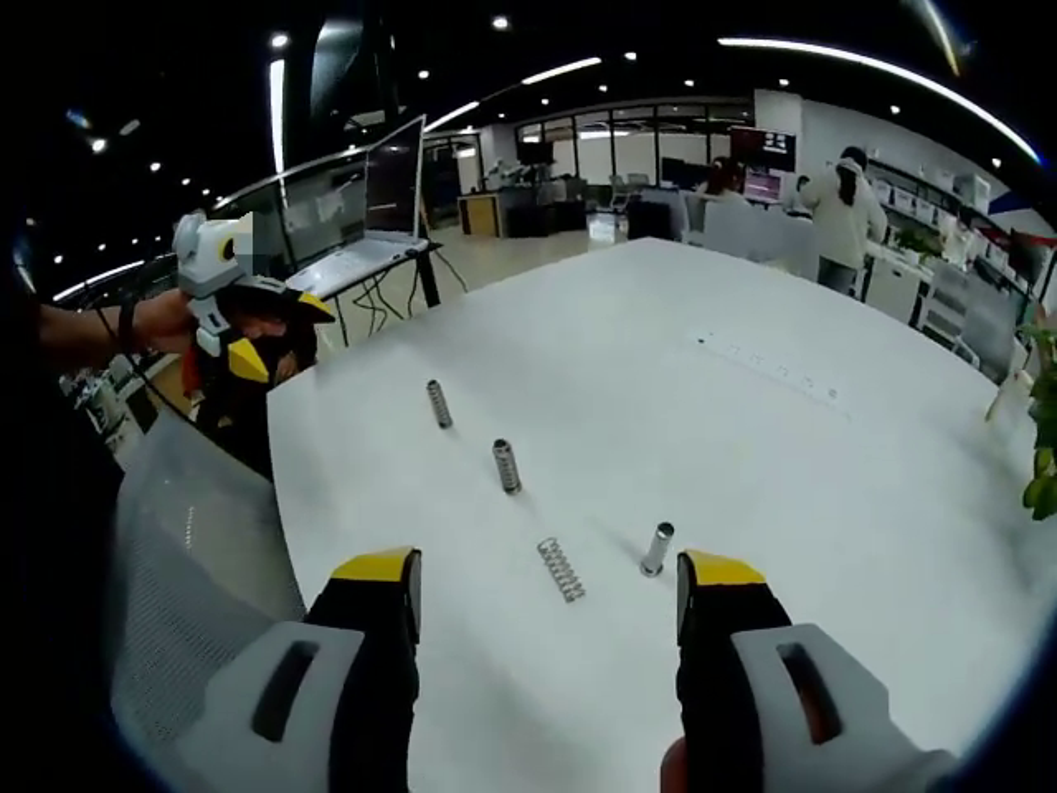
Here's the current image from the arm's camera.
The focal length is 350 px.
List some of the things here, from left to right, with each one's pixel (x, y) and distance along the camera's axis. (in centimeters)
- white desk: [337, 271], 54.6 cm
- computer monitor: [393, 164], 53.0 cm
- metal pin: [441, 412], 37.0 cm
- metal pin: [502, 451], 27.1 cm
- computer monitor: [527, 152], 434.5 cm
- metal spring: [550, 550], 25.5 cm
- gray mesh chair: [620, 192], 501.2 cm
- metal pin: [651, 564], 22.2 cm
- computer monitor: [755, 147], 203.6 cm
- computer monitor: [760, 184], 220.7 cm

